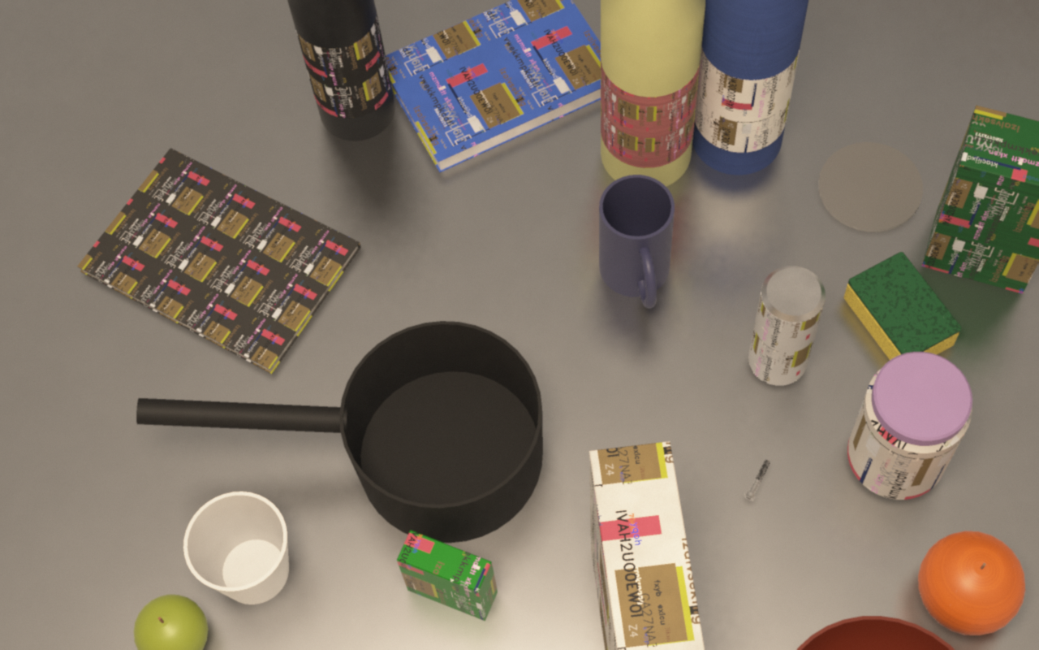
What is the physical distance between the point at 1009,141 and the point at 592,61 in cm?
43.1

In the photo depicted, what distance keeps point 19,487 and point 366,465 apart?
311mm

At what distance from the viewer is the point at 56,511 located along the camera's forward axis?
1.381m

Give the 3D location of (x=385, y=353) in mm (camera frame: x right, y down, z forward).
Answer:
(-116, 25, 1350)

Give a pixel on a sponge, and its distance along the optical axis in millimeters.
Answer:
(901,309), 1394 millimeters

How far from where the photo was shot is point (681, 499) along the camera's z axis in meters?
1.360

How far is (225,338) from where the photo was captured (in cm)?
143.9

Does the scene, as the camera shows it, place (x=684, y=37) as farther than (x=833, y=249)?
No

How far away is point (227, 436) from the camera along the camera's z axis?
4.613 feet

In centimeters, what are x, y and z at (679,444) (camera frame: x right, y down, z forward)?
(14.1, 10.6, 138.3)

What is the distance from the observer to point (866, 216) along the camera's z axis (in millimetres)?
1473

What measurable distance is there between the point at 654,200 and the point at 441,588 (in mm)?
398

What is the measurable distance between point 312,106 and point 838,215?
52.9cm

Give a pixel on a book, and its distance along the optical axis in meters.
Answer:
[220, 259], 1.477 meters

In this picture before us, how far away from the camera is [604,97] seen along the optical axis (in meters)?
1.413

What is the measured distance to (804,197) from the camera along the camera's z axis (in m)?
1.490

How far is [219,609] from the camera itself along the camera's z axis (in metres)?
1.334

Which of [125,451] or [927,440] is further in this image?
[125,451]

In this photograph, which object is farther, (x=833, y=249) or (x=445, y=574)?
(x=833, y=249)
